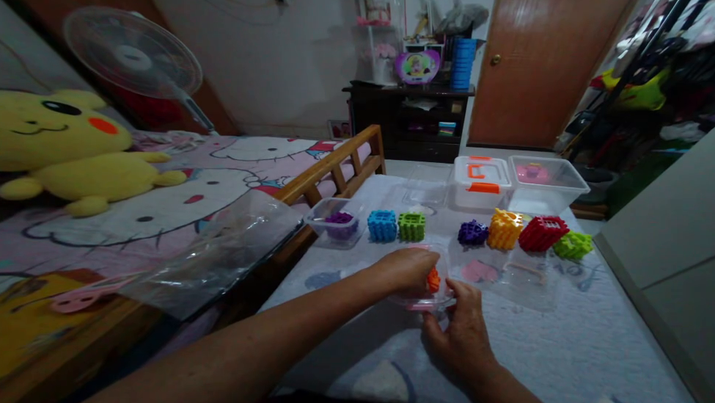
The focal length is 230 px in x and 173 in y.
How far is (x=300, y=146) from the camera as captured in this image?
4.093 ft

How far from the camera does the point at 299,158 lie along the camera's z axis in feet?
3.728

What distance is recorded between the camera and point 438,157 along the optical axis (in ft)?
5.971

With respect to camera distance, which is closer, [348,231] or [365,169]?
[348,231]

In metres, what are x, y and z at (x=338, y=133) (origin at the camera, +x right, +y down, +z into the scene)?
(-0.177, -0.949, 2.558)

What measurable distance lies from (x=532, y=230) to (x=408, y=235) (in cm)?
25.4

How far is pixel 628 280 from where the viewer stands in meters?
0.679

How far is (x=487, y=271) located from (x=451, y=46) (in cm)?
187.4

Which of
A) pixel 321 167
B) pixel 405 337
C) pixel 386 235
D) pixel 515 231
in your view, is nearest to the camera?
pixel 405 337

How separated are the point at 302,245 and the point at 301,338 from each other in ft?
1.523

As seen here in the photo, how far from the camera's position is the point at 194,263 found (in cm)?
42.7

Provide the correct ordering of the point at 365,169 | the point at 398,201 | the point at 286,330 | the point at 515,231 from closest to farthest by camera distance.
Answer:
1. the point at 286,330
2. the point at 515,231
3. the point at 398,201
4. the point at 365,169

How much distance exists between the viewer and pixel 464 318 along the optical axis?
26.2cm

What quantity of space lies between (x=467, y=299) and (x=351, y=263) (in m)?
0.252

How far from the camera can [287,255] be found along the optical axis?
25.77 inches

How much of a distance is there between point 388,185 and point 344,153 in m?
0.240

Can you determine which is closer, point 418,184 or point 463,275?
point 463,275

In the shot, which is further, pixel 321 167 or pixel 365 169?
pixel 365 169

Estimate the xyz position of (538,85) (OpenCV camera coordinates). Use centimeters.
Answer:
(150.5, -132.3, 164.0)

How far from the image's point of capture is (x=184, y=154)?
4.407ft

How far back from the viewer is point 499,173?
52.2 centimetres

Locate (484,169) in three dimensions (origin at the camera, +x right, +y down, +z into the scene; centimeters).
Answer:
(33.2, -11.5, 55.0)

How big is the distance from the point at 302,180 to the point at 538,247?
1.941 ft
